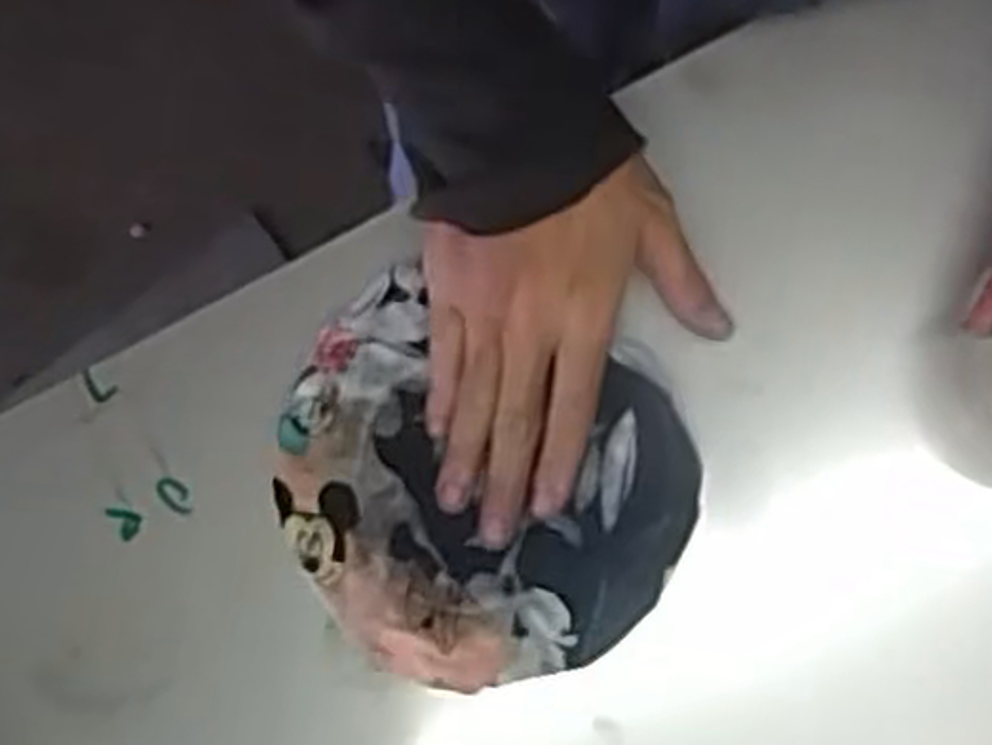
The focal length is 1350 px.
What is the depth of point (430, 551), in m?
0.54
